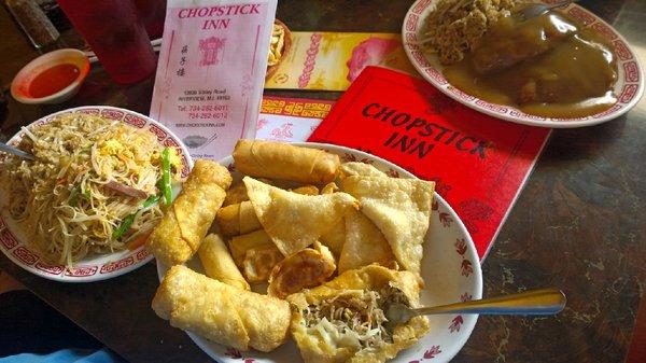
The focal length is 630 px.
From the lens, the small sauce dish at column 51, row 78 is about 77.2 cm away.
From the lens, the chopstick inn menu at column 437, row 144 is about 68.4 cm away.
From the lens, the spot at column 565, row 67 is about 71.7 cm away.
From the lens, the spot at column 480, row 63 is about 73.3 cm away.
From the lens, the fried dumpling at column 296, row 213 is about 54.4 cm away.
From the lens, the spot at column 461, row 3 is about 76.3 cm away.
